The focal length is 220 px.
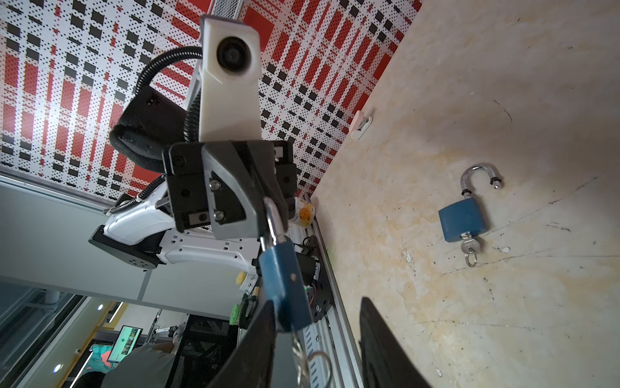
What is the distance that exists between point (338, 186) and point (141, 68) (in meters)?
0.58

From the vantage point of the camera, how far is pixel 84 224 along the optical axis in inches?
27.15

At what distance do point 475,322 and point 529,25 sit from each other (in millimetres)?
359

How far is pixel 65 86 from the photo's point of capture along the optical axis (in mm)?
540

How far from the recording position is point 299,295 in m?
0.09

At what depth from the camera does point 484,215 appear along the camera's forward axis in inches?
9.97

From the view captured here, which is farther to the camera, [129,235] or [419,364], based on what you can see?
[129,235]

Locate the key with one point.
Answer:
(302, 361)

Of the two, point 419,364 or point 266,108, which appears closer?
point 419,364

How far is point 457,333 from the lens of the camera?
0.23m

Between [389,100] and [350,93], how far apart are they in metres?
0.18

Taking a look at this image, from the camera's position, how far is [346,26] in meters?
0.60

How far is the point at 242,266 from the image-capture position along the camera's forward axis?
1.451 ft

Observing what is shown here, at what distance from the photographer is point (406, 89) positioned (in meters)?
0.47

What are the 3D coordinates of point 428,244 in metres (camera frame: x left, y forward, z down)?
(-0.158, 0.301, 0.071)

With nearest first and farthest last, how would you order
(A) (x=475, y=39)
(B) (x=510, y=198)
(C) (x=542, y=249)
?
1. (C) (x=542, y=249)
2. (B) (x=510, y=198)
3. (A) (x=475, y=39)

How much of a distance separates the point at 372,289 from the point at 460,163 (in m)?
0.22

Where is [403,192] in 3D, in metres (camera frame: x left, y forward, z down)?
(-0.155, 0.375, 0.005)
